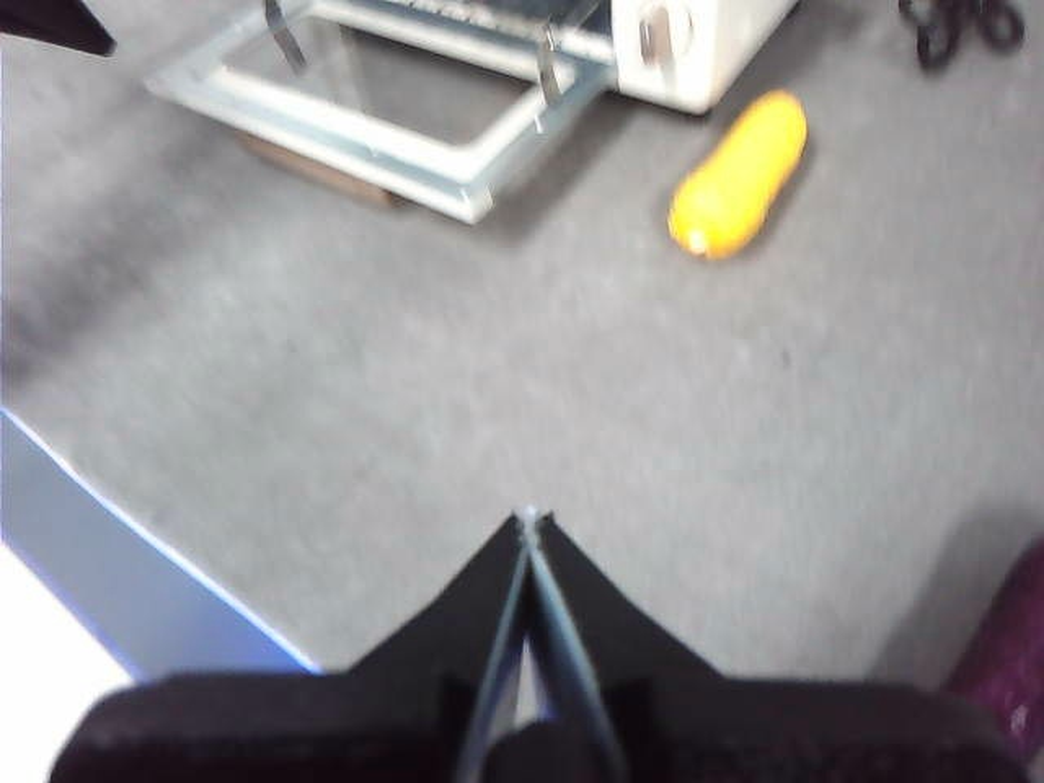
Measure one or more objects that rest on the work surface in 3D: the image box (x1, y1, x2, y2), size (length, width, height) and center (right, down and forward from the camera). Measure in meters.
1. yellow squash: [669, 91, 807, 259], [0.123, 0.045, 0.039], [0.130, -0.122, 0.426] m

